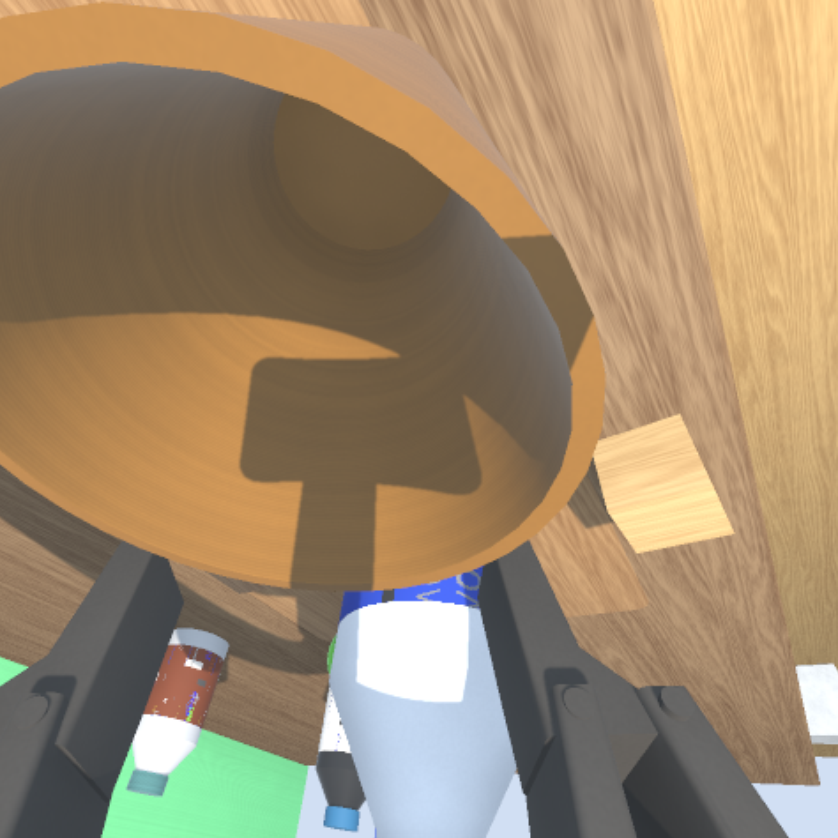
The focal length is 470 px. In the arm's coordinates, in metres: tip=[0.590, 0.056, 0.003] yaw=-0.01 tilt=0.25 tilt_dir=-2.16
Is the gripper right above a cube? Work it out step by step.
Cube: pixel (658, 487)
Going straight down, the gripper lands at: (377, 329)
Error right in the picture ≈ 0.110 m
Error up in the picture ≈ -0.039 m
Picture right, in the arm's axes = (cos(yaw), sin(yaw)) = (cos(-0.01), sin(-0.01)) = (1.000, -0.010)
Picture up, in the arm's axes = (-sin(yaw), cos(yaw)) = (0.010, 1.000)
Move = error right × picture right + error up × picture up = 0.110 × (1.000, -0.010) + (-0.039) × (0.010, 1.000) = (0.110, -0.040) m
Target = tip + move = (0.590, 0.056) + (0.110, -0.040) = (0.700, 0.016) m
Distance to move = √(0.110² + (-0.040)²) = 0.117 m
Lined up (within 0.02 m)? 0.117 ≥ 0.02, so no
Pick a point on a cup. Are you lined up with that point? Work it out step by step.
Cup: pixel (232, 290)
Going straight down, the gripper lands at: (377, 329)
Error right in the picture ≈ -0.030 m
Error up in the picture ≈ 0.043 m
Picture right, in the arm's axes = (cos(yaw), sin(yaw)) = (cos(-0.01), sin(-0.01)) = (1.000, -0.010)
Picture up, in the arm's axes = (-sin(yaw), cos(yaw)) = (0.010, 1.000)
Move = error right × picture right + error up × picture up = -0.030 × (1.000, -0.010) + 0.043 × (0.010, 1.000) = (-0.030, 0.043) m
Target = tip + move = (0.590, 0.056) + (-0.030, 0.043) = (0.560, 0.099) m
Distance to move = √((-0.030)² + 0.043²) = 0.052 m
Lined up (within 0.02 m)? 0.052 ≥ 0.02, so no
